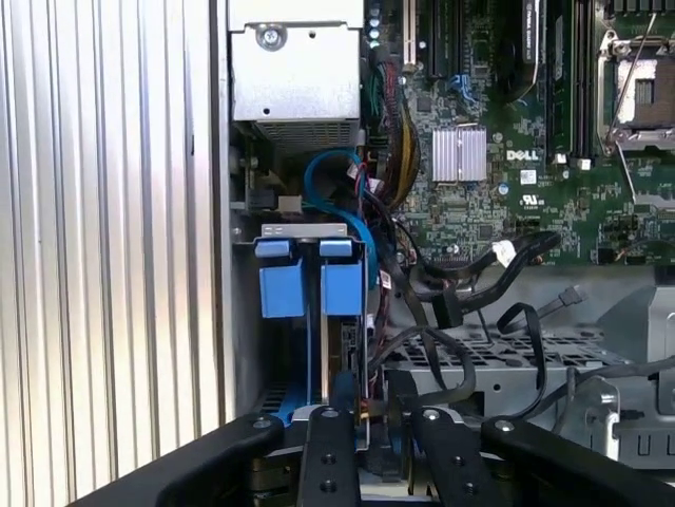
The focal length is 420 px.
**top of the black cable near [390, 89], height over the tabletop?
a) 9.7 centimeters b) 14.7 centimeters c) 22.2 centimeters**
a

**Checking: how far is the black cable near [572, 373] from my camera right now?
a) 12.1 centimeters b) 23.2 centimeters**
b

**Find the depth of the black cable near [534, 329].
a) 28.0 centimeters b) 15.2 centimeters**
a

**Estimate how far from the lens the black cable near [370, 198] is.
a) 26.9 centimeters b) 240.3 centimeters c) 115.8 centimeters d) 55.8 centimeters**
a

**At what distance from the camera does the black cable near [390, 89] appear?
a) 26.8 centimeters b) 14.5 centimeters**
a

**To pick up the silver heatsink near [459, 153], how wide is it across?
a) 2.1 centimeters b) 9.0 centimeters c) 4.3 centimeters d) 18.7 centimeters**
c

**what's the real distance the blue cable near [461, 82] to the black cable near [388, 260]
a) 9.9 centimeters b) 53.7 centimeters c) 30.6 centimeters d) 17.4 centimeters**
d

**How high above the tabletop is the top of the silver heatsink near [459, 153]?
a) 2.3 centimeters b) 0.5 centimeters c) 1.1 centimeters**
a

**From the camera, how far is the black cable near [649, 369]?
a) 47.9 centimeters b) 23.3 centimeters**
b

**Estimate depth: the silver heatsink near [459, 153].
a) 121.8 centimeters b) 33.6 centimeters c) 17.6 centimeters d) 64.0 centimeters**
b

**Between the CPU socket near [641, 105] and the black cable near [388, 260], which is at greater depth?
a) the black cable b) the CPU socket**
b

